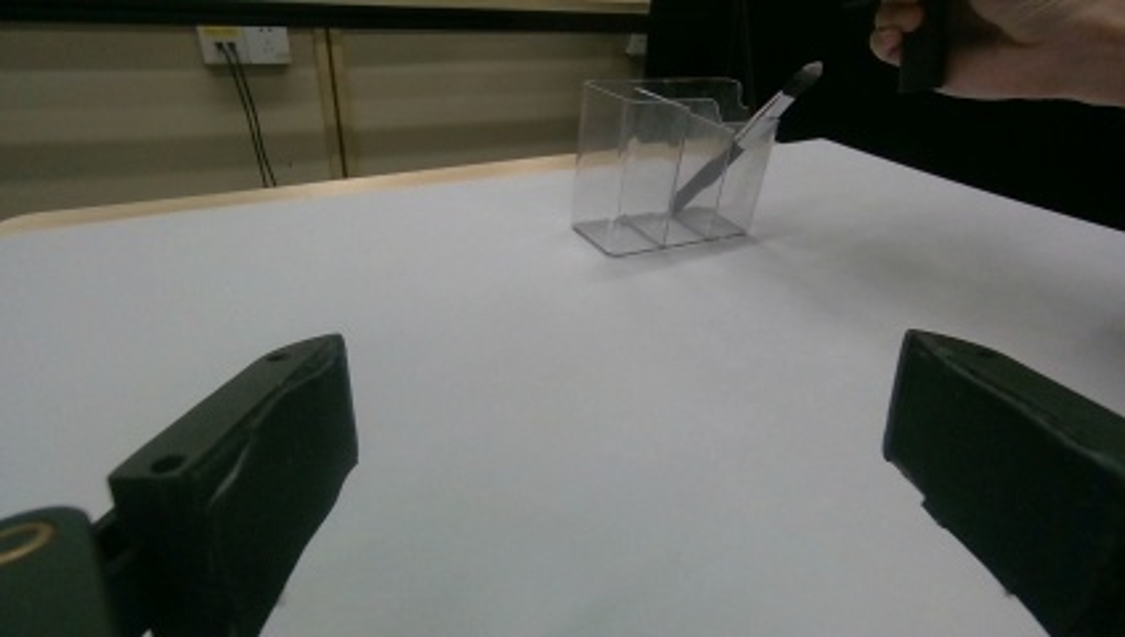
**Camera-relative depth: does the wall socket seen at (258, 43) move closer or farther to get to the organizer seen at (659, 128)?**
closer

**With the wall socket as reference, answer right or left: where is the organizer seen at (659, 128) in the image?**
right

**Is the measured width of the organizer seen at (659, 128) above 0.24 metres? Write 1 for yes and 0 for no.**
0

